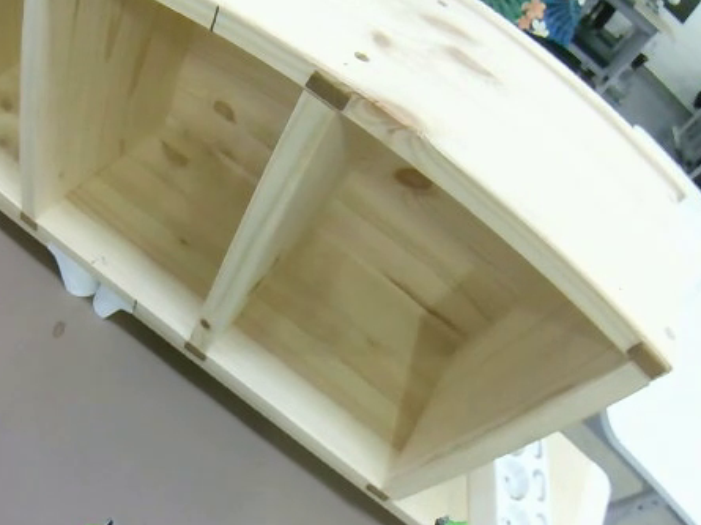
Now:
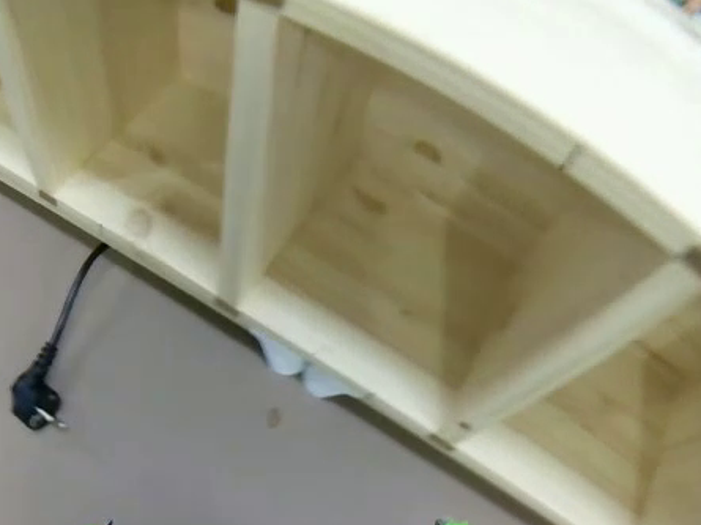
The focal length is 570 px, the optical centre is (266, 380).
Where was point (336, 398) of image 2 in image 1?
[115, 316]
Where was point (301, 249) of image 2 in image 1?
[101, 184]
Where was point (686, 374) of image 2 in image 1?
[465, 332]
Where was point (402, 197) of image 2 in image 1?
[202, 156]
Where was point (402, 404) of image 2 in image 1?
[161, 311]
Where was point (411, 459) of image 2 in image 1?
[180, 380]
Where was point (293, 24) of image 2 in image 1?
out of view
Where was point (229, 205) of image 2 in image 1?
[24, 112]
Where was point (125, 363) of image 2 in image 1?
out of view
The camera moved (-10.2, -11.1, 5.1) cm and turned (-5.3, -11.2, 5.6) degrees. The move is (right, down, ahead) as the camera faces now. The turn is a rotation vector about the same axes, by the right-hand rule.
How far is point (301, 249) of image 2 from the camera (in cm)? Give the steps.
Same point in image 1: (101, 184)
Lens distortion: too large to triangulate
Depth by eye ≈ 43.7 cm
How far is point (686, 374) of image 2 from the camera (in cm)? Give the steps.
Same point in image 1: (465, 332)
Lens distortion: too large to triangulate
Depth by eye ≈ 42.3 cm
